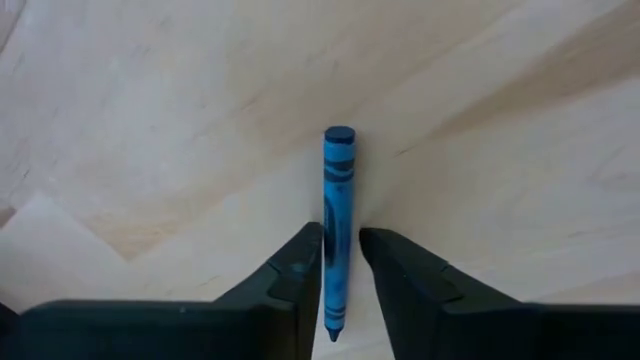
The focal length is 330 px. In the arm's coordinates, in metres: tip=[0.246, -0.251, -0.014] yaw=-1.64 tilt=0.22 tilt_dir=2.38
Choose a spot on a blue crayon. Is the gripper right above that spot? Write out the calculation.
Blue crayon: at (338, 200)
Going straight down, the gripper lands at: (351, 239)
Offset right in the image ≈ -0.005 m
Offset up in the image ≈ 0.022 m
Image right, in the arm's axes = (cos(yaw), sin(yaw)) = (cos(-1.64), sin(-1.64)) = (-0.069, -0.998)
Image up, in the arm's axes = (-sin(yaw), cos(yaw)) = (0.998, -0.069)
Move = offset right × image right + offset up × image up = -0.005 × (-0.069, -0.998) + 0.022 × (0.998, -0.069) = (0.022, 0.003) m
Target = tip + move = (0.246, -0.251) + (0.022, 0.003) = (0.268, -0.248) m
Distance to move = √(0.022² + 0.003²) = 0.022 m
Lined up (within 0.02 m)? 0.022 ≥ 0.02, so no
